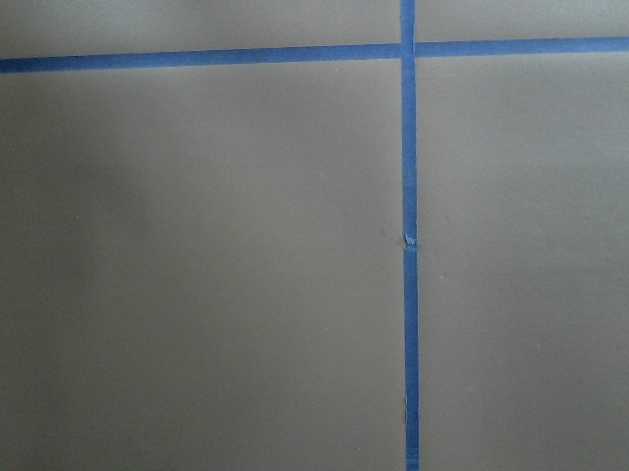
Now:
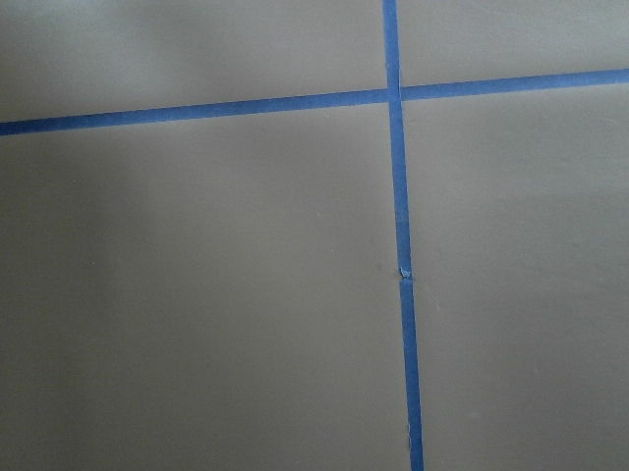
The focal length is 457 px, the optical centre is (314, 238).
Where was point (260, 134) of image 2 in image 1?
[263, 86]
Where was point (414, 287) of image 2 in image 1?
[418, 256]
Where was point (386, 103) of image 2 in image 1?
[399, 59]
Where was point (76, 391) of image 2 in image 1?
[55, 354]
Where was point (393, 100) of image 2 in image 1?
[406, 56]
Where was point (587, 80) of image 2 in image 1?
[607, 46]
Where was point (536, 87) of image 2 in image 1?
[555, 51]
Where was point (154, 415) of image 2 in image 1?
[139, 381]
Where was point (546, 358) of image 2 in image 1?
[549, 333]
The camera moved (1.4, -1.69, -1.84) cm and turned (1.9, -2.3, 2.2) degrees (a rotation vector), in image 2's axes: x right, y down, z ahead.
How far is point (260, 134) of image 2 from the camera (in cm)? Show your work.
Same point in image 1: (263, 86)
Lens distortion: small
With the camera's turn undone = (263, 86) rotated by (-1.9, 2.3, -2.2) degrees = (277, 105)
Shift in y = 105 - 134 = -29 px
Pixels from centre = 105 - 238 = -133 px
Depth = (focal length * move down - pixels from centre * move ahead) / shift = (457 * (-1.69) - (-133) * (-1.84)) / (-29) = (-772.33 - 244.72) / (-29) = -1017.05 / (-29) = 35.1 cm
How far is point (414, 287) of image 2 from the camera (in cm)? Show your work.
Same point in image 1: (418, 256)
Lens distortion: small
With the camera's turn undone = (418, 256) rotated by (-1.9, 2.3, -2.2) degrees = (439, 267)
Shift in x = 439 - 414 = 25 px
Pixels from centre = 439 - 314 = 125 px
Depth = (focal length * move right - pixels from centre * move ahead) / shift = (457 * 1.4 - 125 * (-1.84)) / 25 = (639.8 - (-230)) / 25 = 869.8 / 25 = 34.8 cm
